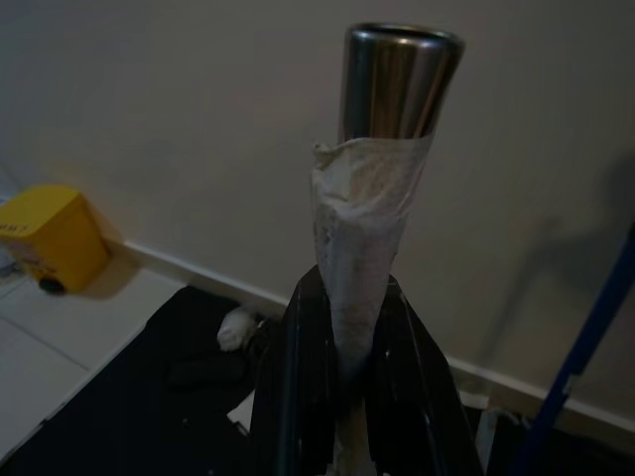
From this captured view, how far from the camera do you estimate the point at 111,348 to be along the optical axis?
0.901m

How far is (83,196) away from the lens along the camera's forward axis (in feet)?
3.346

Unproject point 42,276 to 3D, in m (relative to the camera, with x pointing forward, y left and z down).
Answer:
(1.010, 0.711, 0.089)

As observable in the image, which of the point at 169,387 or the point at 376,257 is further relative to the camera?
the point at 169,387

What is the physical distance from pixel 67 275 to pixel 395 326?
1.133m

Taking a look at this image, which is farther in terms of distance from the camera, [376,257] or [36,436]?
[36,436]

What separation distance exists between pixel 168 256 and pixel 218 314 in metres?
0.211

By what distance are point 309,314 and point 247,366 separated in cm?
82.1

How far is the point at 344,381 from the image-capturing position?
0.232ft

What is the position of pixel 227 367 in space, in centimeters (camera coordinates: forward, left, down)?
(83.3, 18.8, 26.5)

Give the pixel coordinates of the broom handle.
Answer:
(372, 227)

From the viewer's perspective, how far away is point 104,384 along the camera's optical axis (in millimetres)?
840

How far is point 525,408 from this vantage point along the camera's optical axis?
28.69 inches

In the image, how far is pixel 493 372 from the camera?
0.728m

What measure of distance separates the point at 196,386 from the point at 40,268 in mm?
531

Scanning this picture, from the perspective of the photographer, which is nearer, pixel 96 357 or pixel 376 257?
pixel 376 257

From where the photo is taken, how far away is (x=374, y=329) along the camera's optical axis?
0.070 m

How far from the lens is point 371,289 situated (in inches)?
2.49
